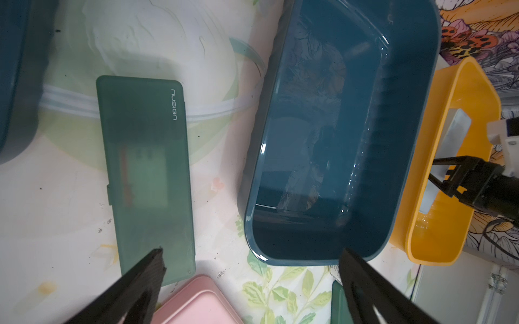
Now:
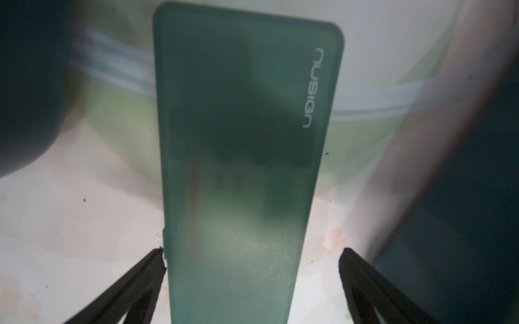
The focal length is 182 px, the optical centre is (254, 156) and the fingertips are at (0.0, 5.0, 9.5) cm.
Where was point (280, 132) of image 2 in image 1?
[165, 123]
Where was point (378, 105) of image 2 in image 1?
[217, 110]
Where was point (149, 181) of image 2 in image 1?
[91, 167]
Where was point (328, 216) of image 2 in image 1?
[208, 170]
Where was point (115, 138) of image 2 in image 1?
[67, 143]
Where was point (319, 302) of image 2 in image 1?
[219, 229]
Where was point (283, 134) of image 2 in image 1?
[166, 124]
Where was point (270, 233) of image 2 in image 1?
[170, 179]
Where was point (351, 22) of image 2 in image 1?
[192, 77]
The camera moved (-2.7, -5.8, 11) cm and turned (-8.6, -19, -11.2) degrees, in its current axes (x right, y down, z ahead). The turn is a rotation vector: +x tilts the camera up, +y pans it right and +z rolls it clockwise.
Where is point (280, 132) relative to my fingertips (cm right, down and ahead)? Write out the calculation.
In image 1: (165, 123)
Lens distortion: small
Without the rotation = (165, 123) rotated by (8.6, 19, 11.2) degrees = (239, 88)
Parallax in y = 88 - 132 = -44 px
Pixels from centre = 88 - 156 = -68 px
Depth = (focal length × move down - pixels from centre × move ahead) / parallax = (182 × (-5.8) - (-68) × 11) / (-44) = (-1055.6 - (-748)) / (-44) = -307.6 / (-44) = 7.0 cm
Right of the camera = (x - centre x) × depth / focal length = (280 - 254) × 7.0 / 182 = 1.0 cm
Down from the camera = (y - centre y) × depth / focal length = (132 - 156) × 7.0 / 182 = -0.9 cm
From the fingertips = (right, down, depth) - fingertips = (1.0, -0.9, 7.0) - (0.0, 5.0, 9.5) = (1.0, -5.9, -2.5) cm
Between the fingers? no
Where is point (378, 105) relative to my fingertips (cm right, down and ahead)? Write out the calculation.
In image 1: (217, 110)
Lens distortion: small
Without the rotation = (217, 110) rotated by (8.6, 19, 11.2) degrees = (290, 79)
Parallax in x = 290 - 378 = -88 px
Pixels from centre = 290 - 254 = 36 px
Depth = (focal length × move right - pixels from centre × move ahead) / parallax = (182 × (-2.7) - 36 × 11) / (-88) = (-491.4 - 396) / (-88) = -887.4 / (-88) = 10.1 cm
Right of the camera ≈ 7.0 cm
Down from the camera ≈ -2.7 cm
From the fingertips = (right, down, depth) - fingertips = (7.0, -2.7, 10.1) - (0.0, 5.0, 9.5) = (7.0, -7.7, 0.6) cm
Between the fingers? no
